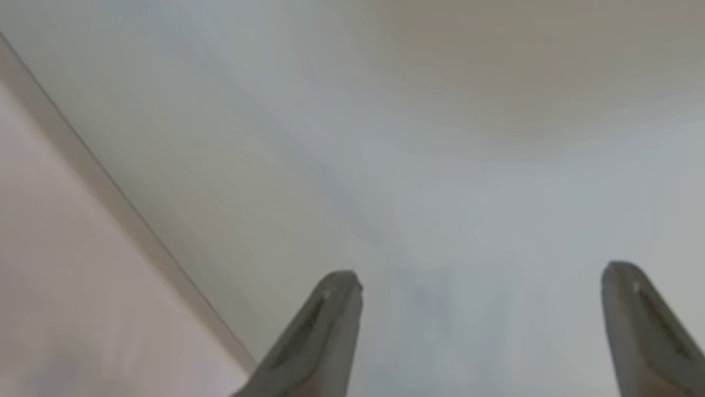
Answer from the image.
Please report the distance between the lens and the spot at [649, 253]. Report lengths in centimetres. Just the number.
21.2
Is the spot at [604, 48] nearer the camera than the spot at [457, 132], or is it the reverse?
spot at [604, 48]
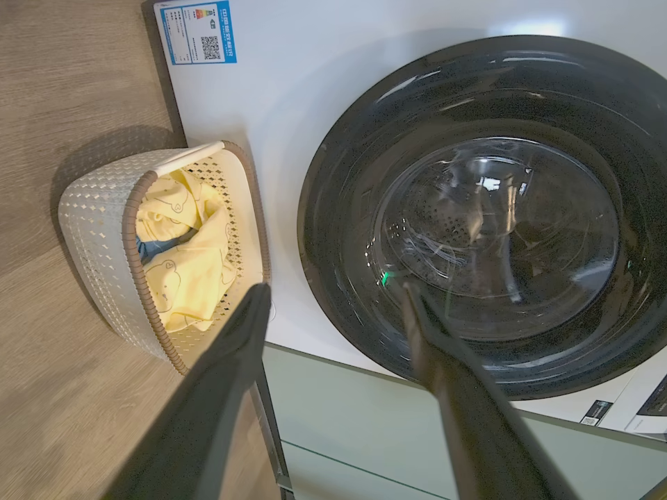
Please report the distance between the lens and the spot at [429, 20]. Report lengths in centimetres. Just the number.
32.1
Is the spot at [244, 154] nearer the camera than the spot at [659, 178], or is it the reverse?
spot at [659, 178]
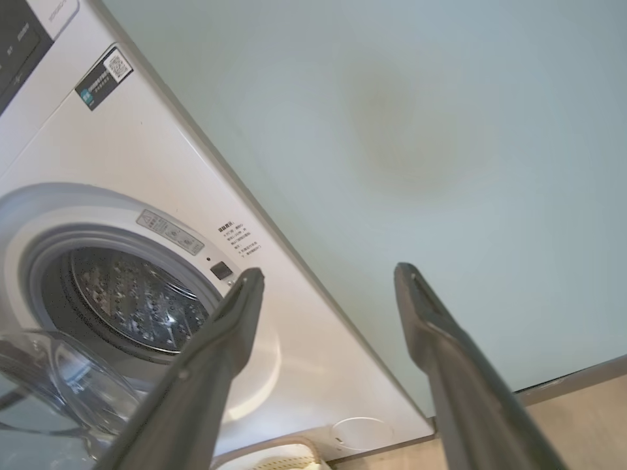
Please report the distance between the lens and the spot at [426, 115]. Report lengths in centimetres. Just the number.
28.1
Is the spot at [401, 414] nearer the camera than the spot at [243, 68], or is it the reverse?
spot at [243, 68]
